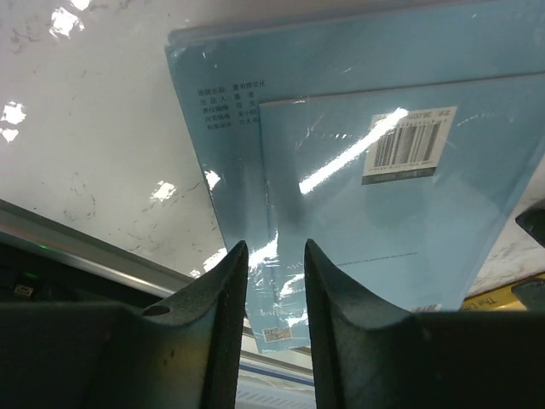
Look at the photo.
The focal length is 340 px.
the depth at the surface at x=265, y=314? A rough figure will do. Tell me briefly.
About 0.21 m.

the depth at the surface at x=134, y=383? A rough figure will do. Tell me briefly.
About 0.04 m.

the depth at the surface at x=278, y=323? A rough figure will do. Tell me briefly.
About 0.22 m.

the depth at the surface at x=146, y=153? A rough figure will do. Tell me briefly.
About 0.13 m.

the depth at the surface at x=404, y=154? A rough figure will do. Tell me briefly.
About 0.14 m.

